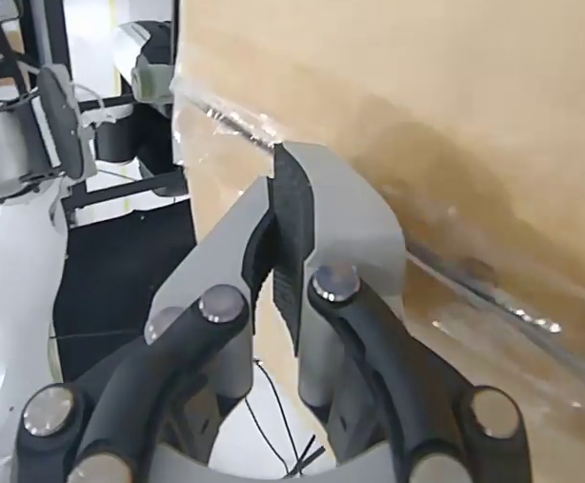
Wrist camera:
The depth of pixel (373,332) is 0.081 m.
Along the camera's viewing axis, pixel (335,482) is 0.067 m out.
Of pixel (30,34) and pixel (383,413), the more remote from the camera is pixel (30,34).
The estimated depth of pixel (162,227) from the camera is 0.953 m.
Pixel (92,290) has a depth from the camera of 0.866 m.
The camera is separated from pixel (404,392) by 0.076 m.
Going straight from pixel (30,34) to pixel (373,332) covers 0.927 m.
